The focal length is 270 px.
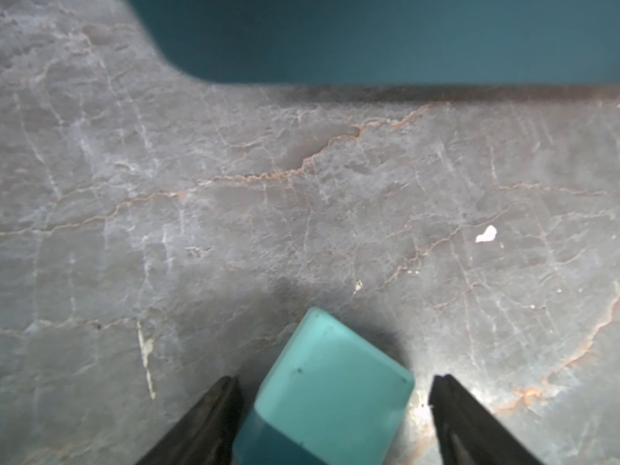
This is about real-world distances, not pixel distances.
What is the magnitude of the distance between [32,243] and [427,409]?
158mm

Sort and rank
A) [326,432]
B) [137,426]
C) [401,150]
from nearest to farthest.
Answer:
1. [326,432]
2. [137,426]
3. [401,150]

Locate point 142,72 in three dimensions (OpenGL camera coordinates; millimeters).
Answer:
(-68, 61, -118)

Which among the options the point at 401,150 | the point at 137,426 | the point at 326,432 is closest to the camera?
the point at 326,432

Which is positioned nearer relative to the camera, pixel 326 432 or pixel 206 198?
pixel 326 432

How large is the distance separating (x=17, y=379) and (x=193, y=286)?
0.196 feet

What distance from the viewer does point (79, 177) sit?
0.110 m

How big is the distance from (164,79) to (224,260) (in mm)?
75

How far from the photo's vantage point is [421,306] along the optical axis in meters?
0.110

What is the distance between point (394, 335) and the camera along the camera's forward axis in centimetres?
10.7

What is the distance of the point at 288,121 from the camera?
0.119 m

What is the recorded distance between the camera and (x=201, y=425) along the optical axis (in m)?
0.072

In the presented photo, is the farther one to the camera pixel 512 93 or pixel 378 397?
pixel 512 93

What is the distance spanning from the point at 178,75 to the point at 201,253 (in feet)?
0.233

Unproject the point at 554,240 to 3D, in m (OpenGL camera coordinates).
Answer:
(0.118, -0.004, -0.118)

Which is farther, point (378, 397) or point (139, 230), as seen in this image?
point (139, 230)

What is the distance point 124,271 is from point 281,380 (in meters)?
0.070

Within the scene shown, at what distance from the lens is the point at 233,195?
0.368ft

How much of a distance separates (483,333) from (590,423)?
6.1 cm

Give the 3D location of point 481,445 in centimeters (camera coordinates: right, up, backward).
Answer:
(4.1, -4.7, -5.9)

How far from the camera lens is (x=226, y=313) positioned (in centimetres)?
10.5

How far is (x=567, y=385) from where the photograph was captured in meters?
0.108

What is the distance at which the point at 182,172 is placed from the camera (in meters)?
0.113
